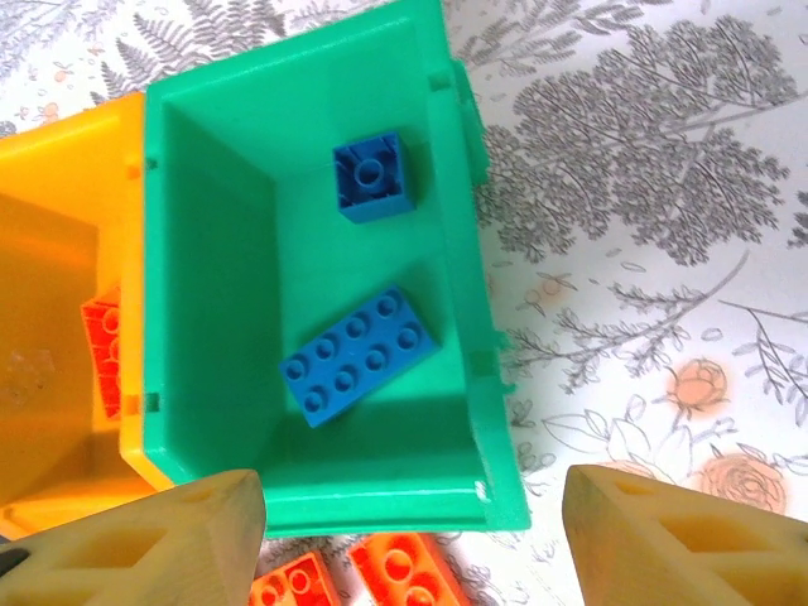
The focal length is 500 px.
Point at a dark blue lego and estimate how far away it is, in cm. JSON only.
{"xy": [383, 337], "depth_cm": 20.5}
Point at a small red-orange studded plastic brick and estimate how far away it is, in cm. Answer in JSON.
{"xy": [405, 571], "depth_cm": 20.0}
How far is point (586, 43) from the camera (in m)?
0.222
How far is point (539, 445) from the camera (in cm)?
20.1
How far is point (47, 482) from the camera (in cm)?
23.4
